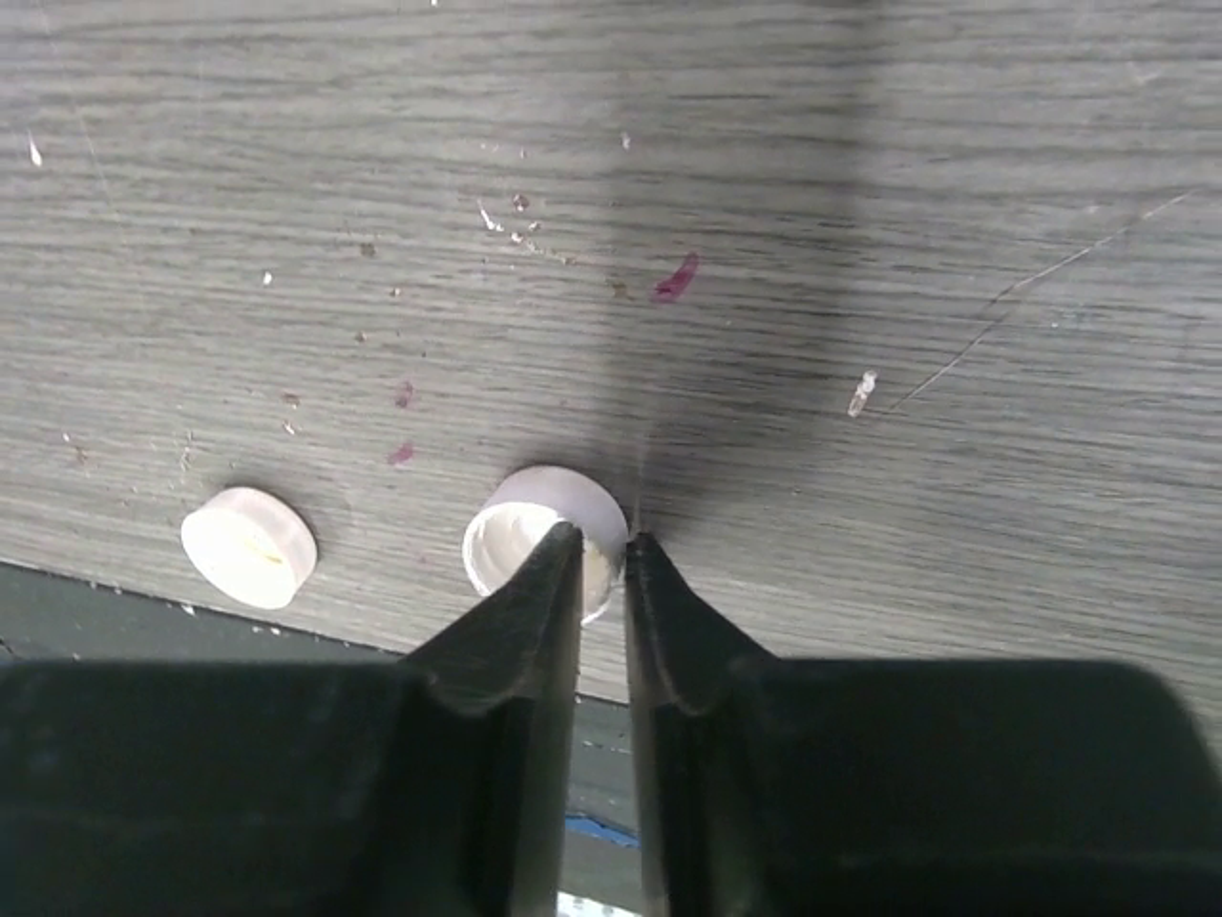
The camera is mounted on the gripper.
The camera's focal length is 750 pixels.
Does the small round white plastic cap located at (249, 543) sit sideways between the white bottle cap located at (537, 497) and the image's left edge? yes
Printed on a clear overhead transparency and flipped over, which side of the small round white plastic cap located at (249, 543) would the white bottle cap located at (537, 497) show up on, right or left? left
